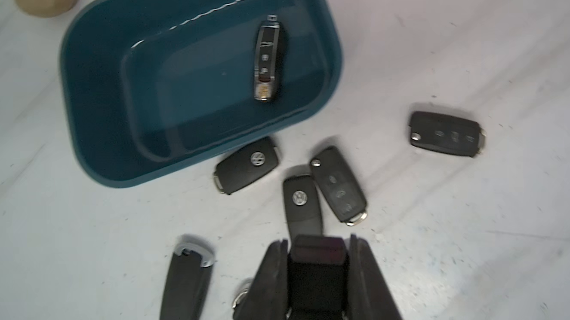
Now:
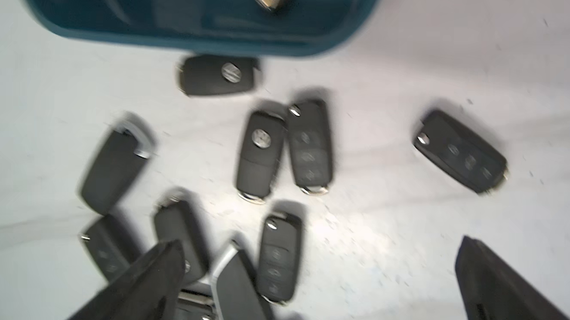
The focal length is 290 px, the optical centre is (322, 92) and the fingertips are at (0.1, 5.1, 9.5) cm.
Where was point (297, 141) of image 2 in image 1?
[327, 185]
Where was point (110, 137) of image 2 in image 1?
[172, 263]
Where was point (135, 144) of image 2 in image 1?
[199, 257]
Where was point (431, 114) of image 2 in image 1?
[412, 116]
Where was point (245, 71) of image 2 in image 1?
[268, 153]
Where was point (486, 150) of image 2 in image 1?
[461, 122]
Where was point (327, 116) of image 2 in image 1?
[341, 155]
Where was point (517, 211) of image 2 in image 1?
[508, 157]
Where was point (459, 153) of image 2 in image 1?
[444, 134]
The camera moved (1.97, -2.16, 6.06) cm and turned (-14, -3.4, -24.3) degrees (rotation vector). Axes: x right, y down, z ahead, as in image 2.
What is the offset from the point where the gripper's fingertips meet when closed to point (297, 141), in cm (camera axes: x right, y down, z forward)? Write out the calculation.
Same point in image 1: (327, 185)
Lens distortion: small, but non-square pixels can throw off triangulation
Depth ≈ 22.1 cm
Right of the camera ≈ -1.9 cm
Down from the camera ≈ 3.5 cm
Offset = (right, down, depth) − fingertips = (-1.9, 3.5, 22.1) − (0.1, 5.1, 9.5) = (-2.0, -1.6, 12.6) cm
Between the fingers? no
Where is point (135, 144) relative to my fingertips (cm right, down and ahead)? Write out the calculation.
Same point in image 1: (199, 257)
Lens distortion: small
Without the rotation = (199, 257) rotated by (14, 3.4, 24.3) degrees = (190, 119)
Shift in x = 190 − 135 = 55 px
Pixels from centre = 190 − 322 = -132 px
Depth = (focal length × move right − pixels from centre × move ahead) / shift = (290 × 1.97 − (-132) × 6.06) / 55 = (571.3 − (-799.92)) / 55 = 1371.22 / 55 = 24.9 cm
Right of the camera ≈ -16.1 cm
Down from the camera ≈ 4.2 cm
Offset = (right, down, depth) − fingertips = (-16.1, 4.2, 24.9) − (0.1, 5.1, 9.5) = (-16.2, -0.9, 15.4) cm
Between the fingers? no
